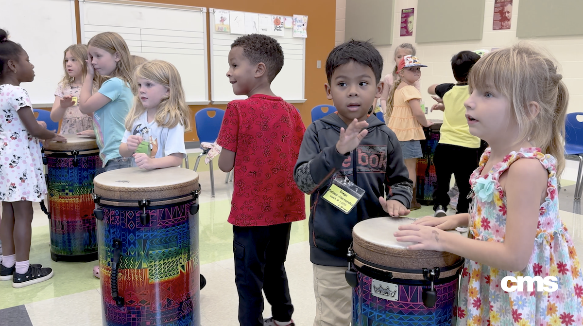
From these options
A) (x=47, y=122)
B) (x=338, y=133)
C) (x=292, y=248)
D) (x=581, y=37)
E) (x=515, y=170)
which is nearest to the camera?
(x=515, y=170)

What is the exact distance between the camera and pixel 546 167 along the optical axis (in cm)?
99

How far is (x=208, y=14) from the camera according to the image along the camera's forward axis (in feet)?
20.3

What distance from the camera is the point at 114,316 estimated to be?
5.19 ft

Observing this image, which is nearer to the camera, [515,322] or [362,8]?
[515,322]

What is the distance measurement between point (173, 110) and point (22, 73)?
0.98 metres

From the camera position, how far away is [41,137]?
7.55 ft

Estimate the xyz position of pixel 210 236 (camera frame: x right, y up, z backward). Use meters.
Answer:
(-0.55, -0.50, -3.06)

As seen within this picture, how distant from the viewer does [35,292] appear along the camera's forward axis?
2.22m

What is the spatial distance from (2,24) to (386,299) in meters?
5.36

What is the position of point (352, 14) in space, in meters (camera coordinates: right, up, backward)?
(1.08, 2.63, -7.99)

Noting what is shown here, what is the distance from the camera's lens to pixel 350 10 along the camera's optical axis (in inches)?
316

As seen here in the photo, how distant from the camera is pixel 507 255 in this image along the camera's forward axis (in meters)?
0.97

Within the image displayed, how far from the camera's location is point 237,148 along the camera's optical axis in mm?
1584

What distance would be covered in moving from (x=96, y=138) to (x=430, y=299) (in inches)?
81.0

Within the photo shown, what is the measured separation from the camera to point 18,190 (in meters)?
2.26

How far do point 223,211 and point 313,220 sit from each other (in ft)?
7.71

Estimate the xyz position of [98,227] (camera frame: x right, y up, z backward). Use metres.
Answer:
(-0.70, -0.23, -1.63)

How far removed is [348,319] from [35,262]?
205 cm

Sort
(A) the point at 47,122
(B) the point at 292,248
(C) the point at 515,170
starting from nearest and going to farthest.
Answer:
(C) the point at 515,170
(B) the point at 292,248
(A) the point at 47,122

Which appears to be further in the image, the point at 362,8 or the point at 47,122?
the point at 362,8

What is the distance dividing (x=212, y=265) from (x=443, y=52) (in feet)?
17.1

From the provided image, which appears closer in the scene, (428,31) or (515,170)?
(515,170)
